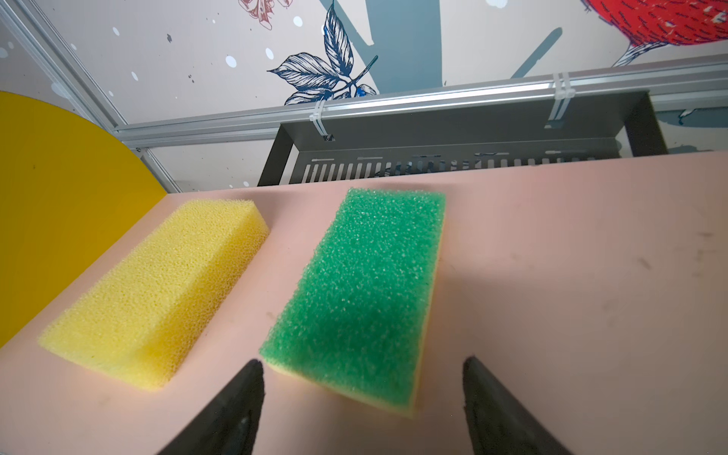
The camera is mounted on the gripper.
A gripper sweeps horizontally across the image from the left edge to the right edge. Which does it pass first, the green sponge at (347, 332) or the yellow sponge at (132, 326)?
(a) the green sponge
(b) the yellow sponge
b
If I want a cropped picture showing the yellow sponge at (132, 326) without the green sponge at (347, 332), should I cut from the left or right side?
(a) right
(b) left
a
